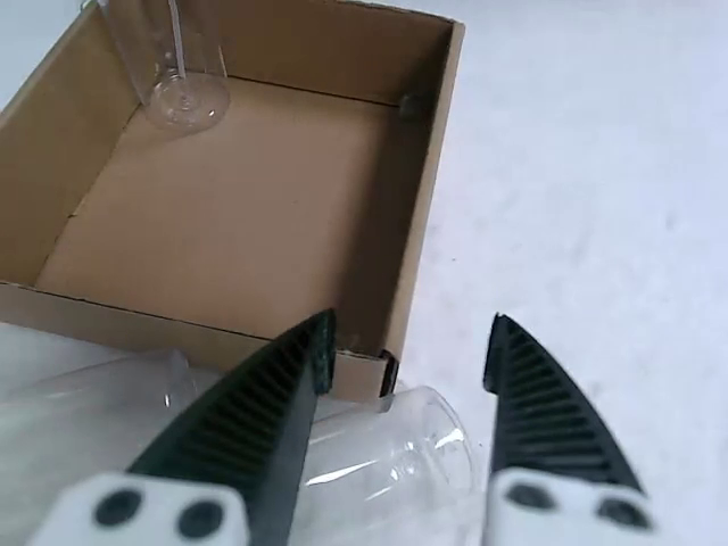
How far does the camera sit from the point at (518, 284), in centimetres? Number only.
22.4
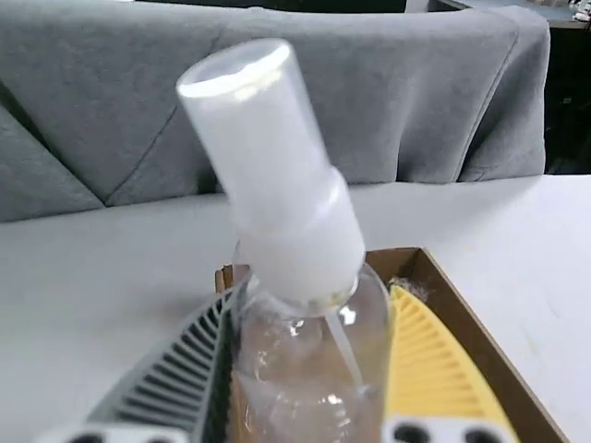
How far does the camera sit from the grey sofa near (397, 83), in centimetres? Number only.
39.5
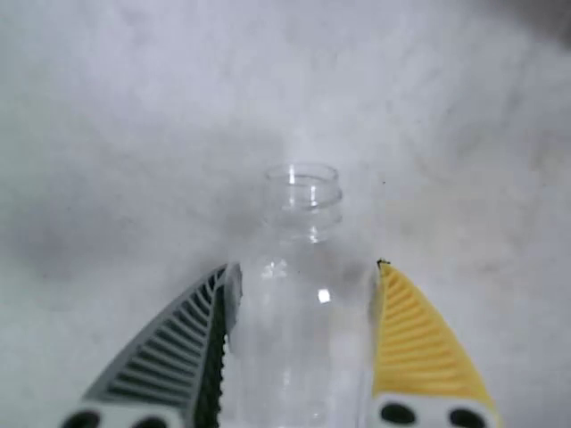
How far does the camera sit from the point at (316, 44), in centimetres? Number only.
10.7
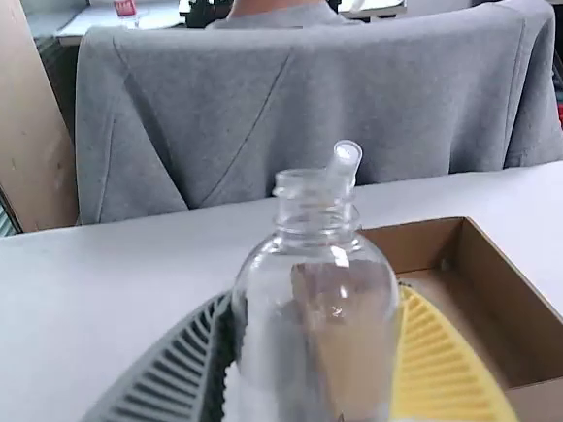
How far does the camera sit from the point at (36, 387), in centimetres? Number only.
32.6
